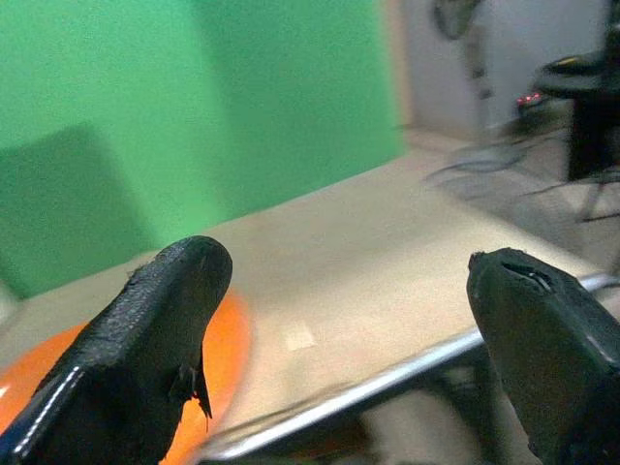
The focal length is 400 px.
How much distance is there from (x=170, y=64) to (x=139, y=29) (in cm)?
4.9

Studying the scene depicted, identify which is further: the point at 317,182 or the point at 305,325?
the point at 317,182

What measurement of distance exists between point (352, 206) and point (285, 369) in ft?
0.895

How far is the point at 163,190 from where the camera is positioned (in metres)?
0.543

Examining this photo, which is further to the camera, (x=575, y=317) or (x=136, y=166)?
(x=136, y=166)

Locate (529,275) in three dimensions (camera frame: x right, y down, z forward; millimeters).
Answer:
(42, 8, 77)

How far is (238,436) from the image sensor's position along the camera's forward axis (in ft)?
0.955

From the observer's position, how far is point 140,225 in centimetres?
55.2

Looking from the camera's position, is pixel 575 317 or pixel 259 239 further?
pixel 259 239

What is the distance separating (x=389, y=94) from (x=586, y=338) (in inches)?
22.91

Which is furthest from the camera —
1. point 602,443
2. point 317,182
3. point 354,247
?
point 317,182

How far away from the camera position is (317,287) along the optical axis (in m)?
0.412

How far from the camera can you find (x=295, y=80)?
54.0 cm

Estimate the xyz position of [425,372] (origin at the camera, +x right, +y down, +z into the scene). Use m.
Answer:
(0.086, 0.107, 0.301)

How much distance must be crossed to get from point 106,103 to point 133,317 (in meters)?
0.509

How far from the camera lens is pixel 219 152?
1.790 ft

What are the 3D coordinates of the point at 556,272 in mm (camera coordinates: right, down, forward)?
(47, 8, 76)

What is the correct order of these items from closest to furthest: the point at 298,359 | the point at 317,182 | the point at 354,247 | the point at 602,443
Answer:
the point at 602,443 < the point at 298,359 < the point at 354,247 < the point at 317,182

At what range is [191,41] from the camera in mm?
485

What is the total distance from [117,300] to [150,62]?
498 mm

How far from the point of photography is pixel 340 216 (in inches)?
20.89

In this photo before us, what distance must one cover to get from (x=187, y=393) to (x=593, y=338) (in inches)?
2.84

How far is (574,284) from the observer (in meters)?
0.073
